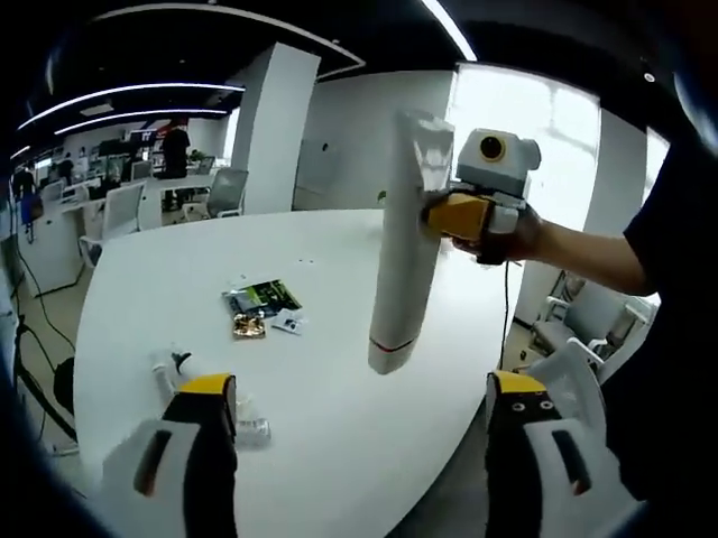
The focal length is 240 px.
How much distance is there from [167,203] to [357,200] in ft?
10.82

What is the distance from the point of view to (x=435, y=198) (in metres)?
0.12

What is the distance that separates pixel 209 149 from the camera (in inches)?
172.94

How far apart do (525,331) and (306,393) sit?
2.55 metres

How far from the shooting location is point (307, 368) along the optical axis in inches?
14.14

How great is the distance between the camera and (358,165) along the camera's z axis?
301.7cm

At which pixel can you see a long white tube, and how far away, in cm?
(404,240), 12.6 cm

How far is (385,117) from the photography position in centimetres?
261.8

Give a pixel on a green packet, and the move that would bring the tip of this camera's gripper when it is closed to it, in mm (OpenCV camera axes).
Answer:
(260, 299), offset (-226, 18, 366)

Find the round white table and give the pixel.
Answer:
(145, 280)

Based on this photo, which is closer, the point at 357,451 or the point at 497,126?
the point at 357,451

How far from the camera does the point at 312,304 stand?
52.8 cm

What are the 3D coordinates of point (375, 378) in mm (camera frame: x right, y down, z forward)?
(20, 184, 368)

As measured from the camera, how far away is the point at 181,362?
24.9 cm

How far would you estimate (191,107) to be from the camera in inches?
137.48

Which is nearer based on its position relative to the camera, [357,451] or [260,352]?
[357,451]

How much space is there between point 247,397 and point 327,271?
1.485ft

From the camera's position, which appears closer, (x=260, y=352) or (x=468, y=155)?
(x=468, y=155)

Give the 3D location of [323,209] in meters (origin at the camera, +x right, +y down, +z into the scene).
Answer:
(-0.616, -0.929, 3.547)

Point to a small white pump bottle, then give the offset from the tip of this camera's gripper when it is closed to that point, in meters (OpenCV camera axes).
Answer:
[180, 370], offset (-0.265, 0.097, 0.119)

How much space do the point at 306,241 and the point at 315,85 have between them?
3.92m
